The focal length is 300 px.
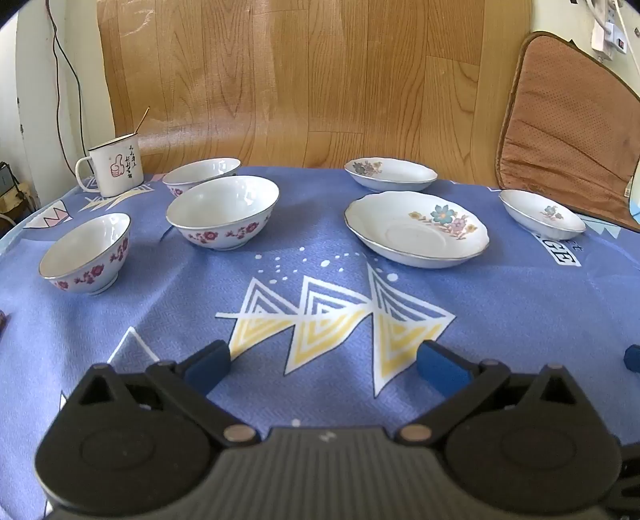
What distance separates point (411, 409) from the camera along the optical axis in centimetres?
12.4

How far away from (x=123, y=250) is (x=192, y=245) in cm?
6.0

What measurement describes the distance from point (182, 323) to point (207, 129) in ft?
1.340

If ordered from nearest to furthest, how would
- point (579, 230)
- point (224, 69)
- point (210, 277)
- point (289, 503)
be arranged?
point (289, 503), point (210, 277), point (579, 230), point (224, 69)

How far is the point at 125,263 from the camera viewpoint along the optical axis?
0.214m

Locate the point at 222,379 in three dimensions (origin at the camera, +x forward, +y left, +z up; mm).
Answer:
(126, 48, -48)

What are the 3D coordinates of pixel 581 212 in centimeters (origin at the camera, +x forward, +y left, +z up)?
(33.1, -39.5, 9.7)

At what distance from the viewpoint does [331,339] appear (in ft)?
0.524

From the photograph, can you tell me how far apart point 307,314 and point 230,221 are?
4.79 inches

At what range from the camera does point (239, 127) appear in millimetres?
436

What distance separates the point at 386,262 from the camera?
0.216m

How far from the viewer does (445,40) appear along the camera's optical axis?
0.316 m

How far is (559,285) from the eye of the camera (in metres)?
0.194

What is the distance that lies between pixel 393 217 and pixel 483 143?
0.294m

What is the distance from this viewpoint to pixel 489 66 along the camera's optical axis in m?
0.328

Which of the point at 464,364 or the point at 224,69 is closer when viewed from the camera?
the point at 464,364

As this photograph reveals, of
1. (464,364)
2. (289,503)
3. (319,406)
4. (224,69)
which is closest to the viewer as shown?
(289,503)

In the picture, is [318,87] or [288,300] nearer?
[288,300]

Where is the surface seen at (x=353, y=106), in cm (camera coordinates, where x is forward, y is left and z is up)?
(40.5, -4.0, 25.8)

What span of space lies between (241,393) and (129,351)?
0.234 ft

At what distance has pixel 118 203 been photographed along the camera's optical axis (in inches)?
12.54

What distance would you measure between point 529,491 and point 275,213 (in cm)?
27.6

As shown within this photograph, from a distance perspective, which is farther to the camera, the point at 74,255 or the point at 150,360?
the point at 74,255
